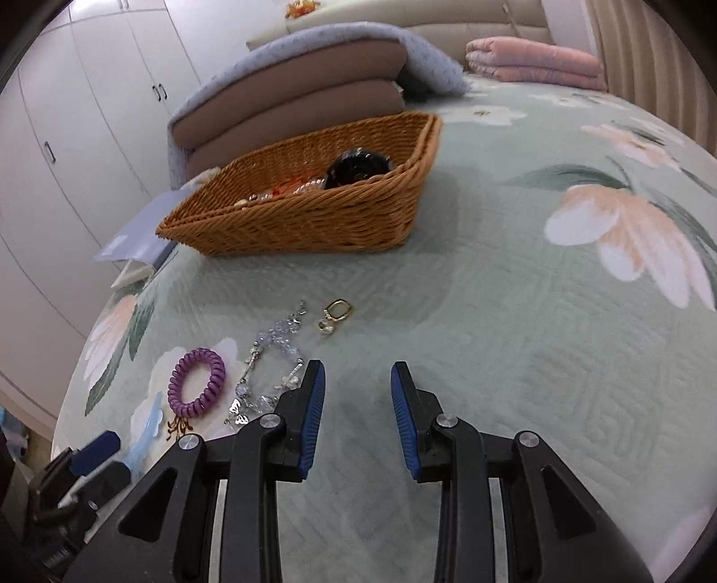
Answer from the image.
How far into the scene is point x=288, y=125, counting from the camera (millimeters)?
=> ~542 millimetres
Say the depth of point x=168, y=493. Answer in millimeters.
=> ~46 millimetres
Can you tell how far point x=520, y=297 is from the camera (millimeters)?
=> ~136 millimetres
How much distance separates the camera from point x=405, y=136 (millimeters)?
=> ~251 millimetres
